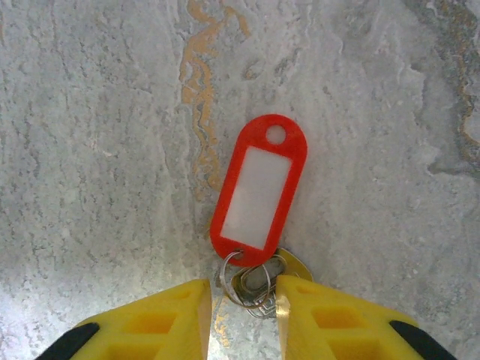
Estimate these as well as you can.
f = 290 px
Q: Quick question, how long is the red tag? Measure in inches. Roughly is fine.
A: 2 in
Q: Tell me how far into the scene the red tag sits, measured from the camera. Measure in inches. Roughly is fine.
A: 4 in
